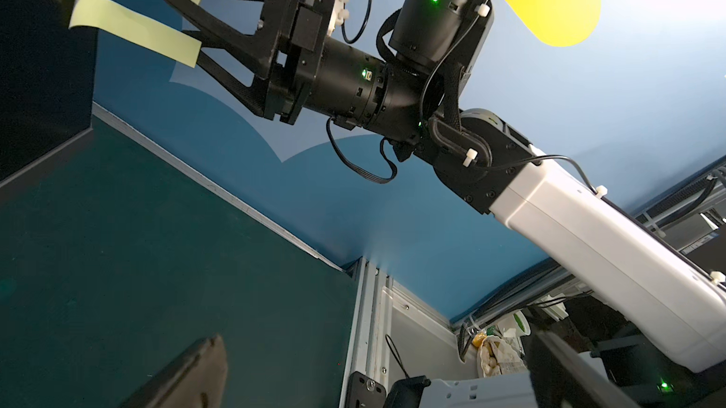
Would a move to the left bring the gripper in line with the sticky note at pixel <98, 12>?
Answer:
Yes
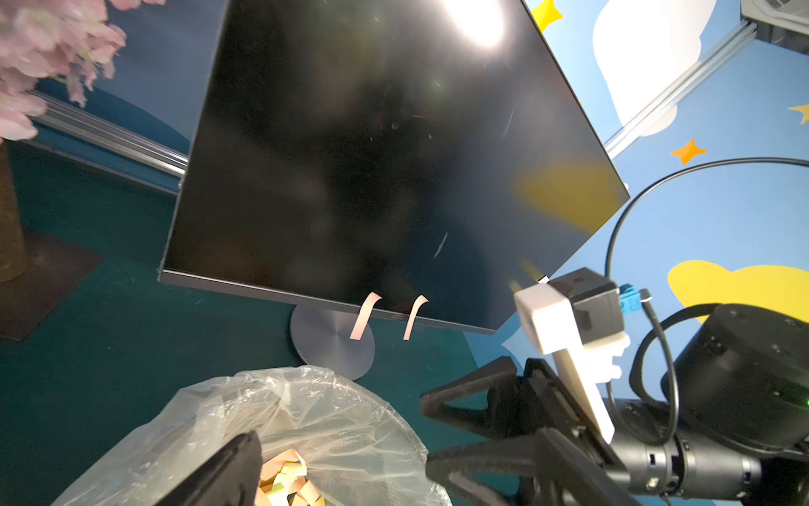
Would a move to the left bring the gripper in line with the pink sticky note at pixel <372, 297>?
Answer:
Yes
